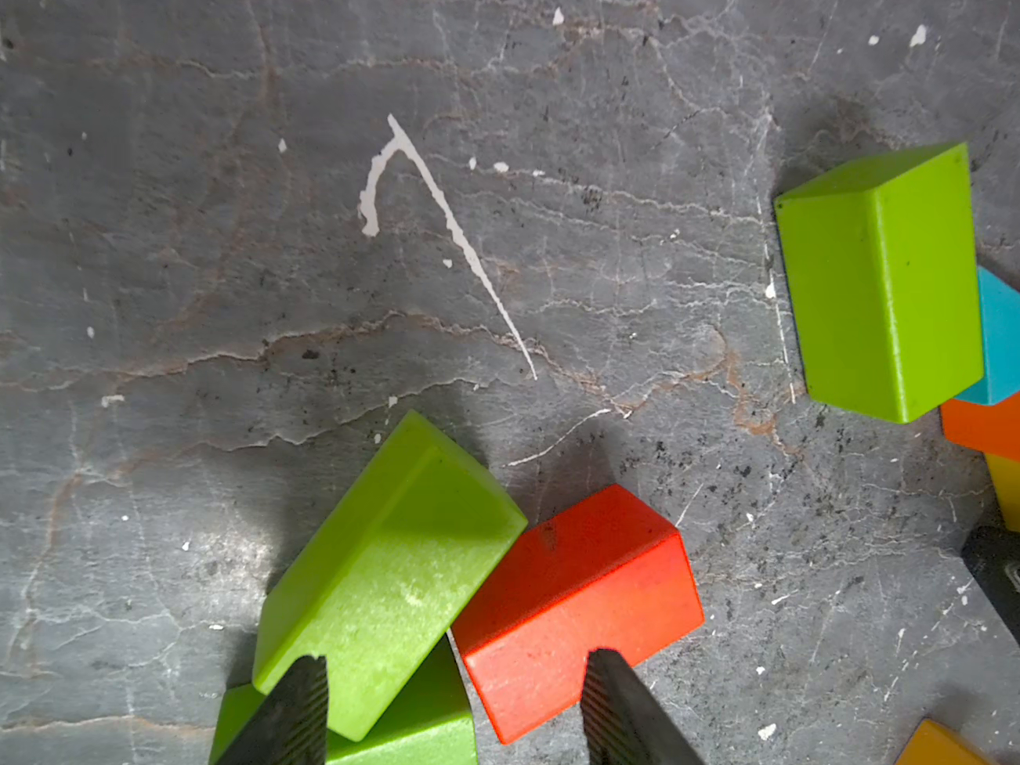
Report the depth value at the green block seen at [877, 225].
12.3 cm.
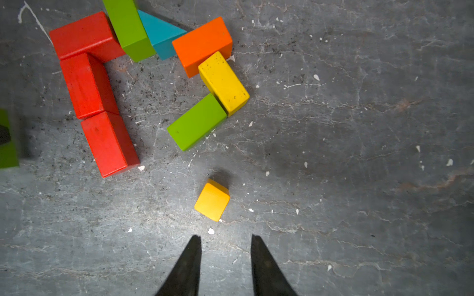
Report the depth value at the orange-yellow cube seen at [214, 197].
17.6 cm.
